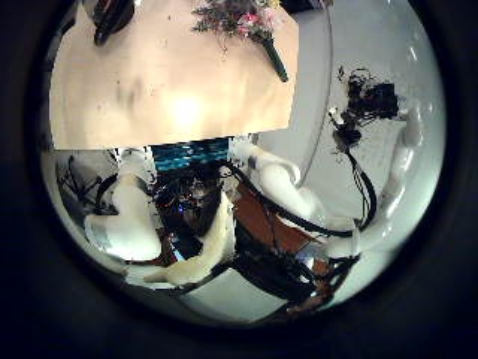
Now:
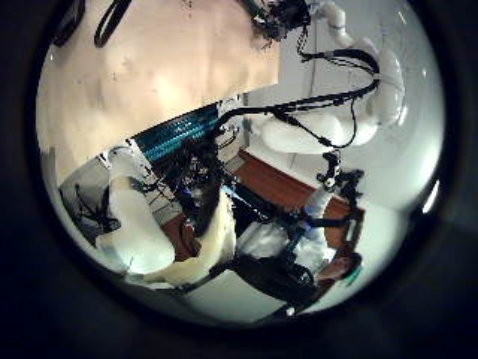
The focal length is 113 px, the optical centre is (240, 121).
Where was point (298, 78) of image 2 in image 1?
[308, 125]
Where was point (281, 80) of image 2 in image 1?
[291, 125]
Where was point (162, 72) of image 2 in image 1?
[192, 102]
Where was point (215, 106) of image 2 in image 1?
[227, 140]
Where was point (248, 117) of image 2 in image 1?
[254, 155]
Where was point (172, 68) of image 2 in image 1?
[201, 101]
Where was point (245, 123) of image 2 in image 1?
[251, 160]
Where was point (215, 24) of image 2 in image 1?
[243, 71]
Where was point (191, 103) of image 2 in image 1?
[209, 134]
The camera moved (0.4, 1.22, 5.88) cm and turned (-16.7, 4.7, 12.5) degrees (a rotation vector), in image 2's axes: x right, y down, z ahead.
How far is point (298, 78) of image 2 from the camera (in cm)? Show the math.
Same point in image 1: (308, 125)
Lens distortion: too large to triangulate
Depth ≈ 97.4 cm
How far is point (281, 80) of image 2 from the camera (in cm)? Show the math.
Same point in image 1: (291, 125)
Lens distortion: small
Corrected for the turn = (291, 125) rotated by (16.7, -4.7, -12.5) degrees = (278, 82)
Shift in x = 278 − 281 = -3 px, too small to triangulate
Depth ≈ 109.7 cm
